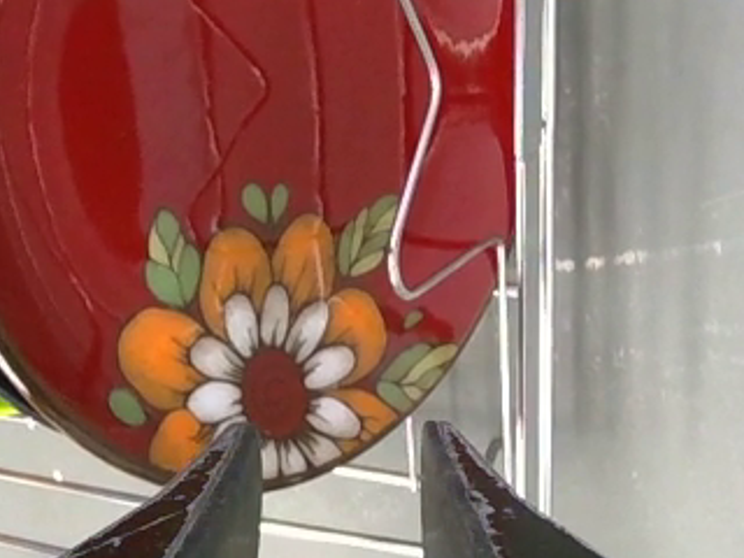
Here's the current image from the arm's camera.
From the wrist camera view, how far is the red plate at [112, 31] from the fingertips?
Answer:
I'd put it at 3 inches.
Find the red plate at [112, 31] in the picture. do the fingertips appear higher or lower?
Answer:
In the picture, the fingertips appear lower than the red plate at [112, 31].
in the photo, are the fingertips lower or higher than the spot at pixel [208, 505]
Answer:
The fingertips are higher in the photo.
